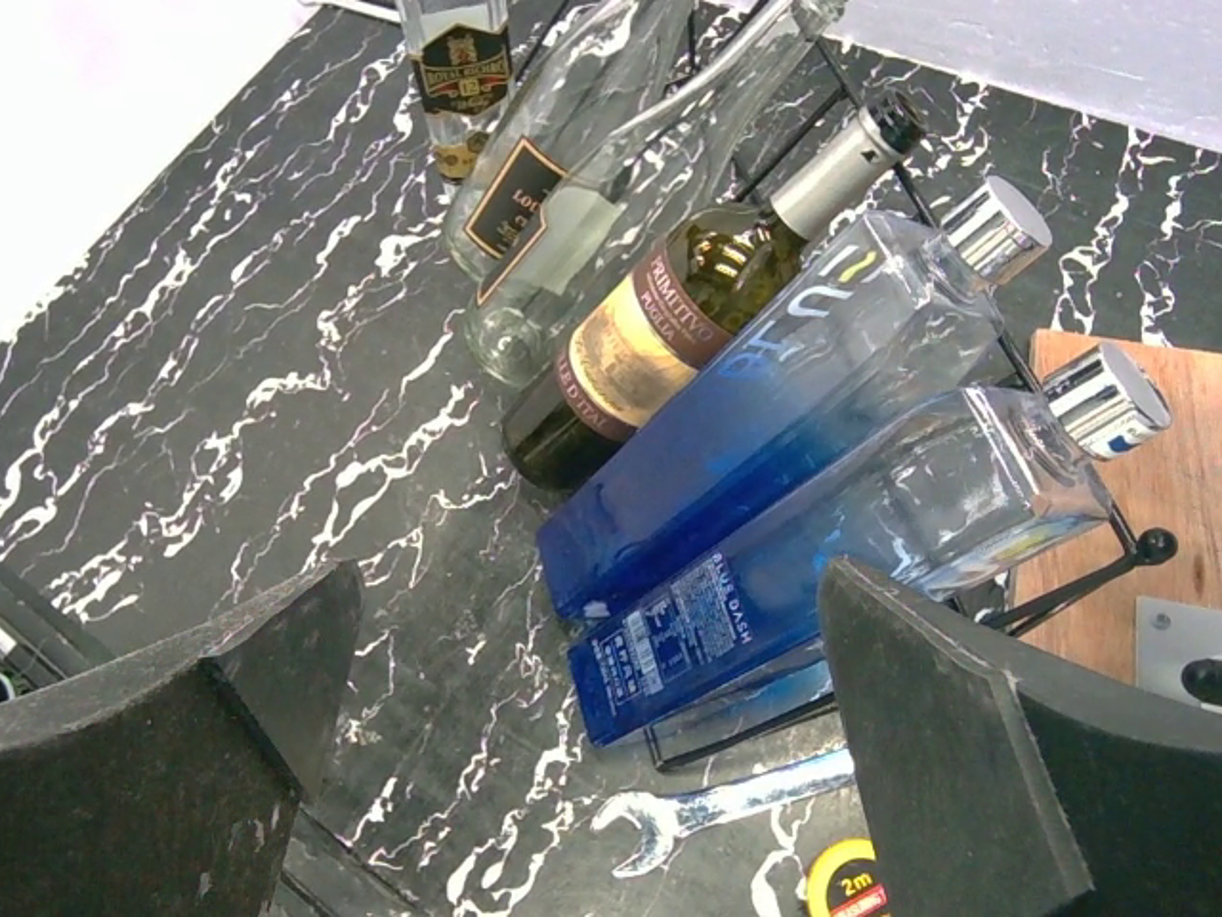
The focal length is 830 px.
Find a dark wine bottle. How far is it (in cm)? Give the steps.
Position in the image: (701, 285)
Endpoints: (516, 469), (893, 92)
Span in pixels = √((893 − 516)² + (469 − 92)²) = 533 px
True span ≈ 28.8 cm
Distance = focal length × true span ÷ span in pixels = 830 × 28.8 ÷ 533 = 44.8 cm
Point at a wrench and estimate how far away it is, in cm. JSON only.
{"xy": [667, 816], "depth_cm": 46.0}
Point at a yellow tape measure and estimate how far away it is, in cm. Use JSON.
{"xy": [842, 870], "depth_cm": 42.2}
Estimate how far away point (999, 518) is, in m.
0.271
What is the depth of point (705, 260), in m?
0.411
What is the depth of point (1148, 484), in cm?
48.3
